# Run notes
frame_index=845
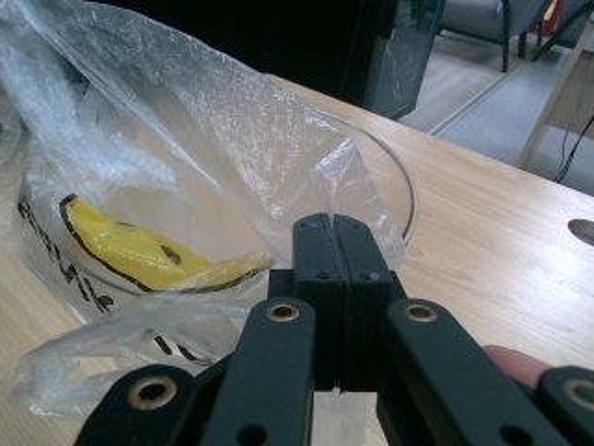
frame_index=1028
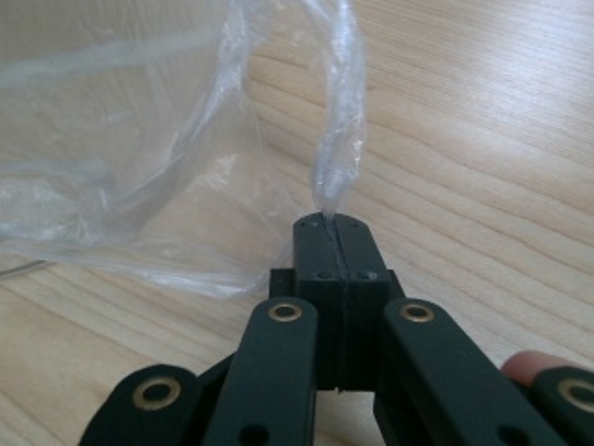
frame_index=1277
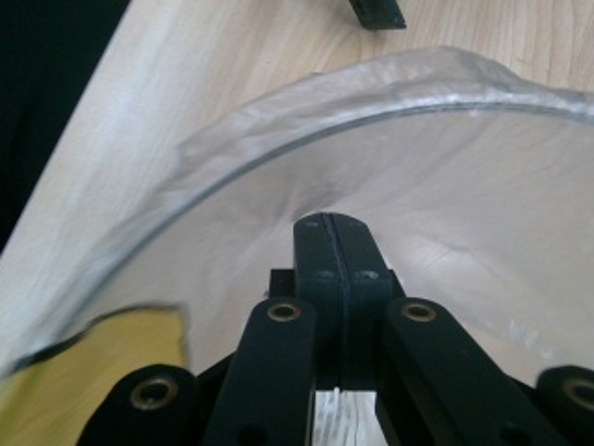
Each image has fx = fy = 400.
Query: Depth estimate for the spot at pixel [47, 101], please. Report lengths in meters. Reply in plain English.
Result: Maybe 0.306 metres.
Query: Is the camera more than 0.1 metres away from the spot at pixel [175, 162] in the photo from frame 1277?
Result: Yep
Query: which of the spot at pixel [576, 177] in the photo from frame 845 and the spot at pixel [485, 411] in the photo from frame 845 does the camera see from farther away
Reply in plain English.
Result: The spot at pixel [576, 177] in the photo from frame 845 is the more distant one.
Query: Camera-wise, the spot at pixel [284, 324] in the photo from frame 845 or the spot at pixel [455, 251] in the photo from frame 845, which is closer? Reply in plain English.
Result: The closer one is the spot at pixel [284, 324] in the photo from frame 845.
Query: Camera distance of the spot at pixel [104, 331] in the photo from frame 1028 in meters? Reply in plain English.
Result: Depth: 0.106 metres.
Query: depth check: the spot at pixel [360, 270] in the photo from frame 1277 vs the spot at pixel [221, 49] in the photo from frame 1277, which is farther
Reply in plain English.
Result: the spot at pixel [221, 49] in the photo from frame 1277
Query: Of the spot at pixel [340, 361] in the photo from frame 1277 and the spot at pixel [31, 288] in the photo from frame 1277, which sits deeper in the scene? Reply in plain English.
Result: The spot at pixel [31, 288] in the photo from frame 1277, I'd say.
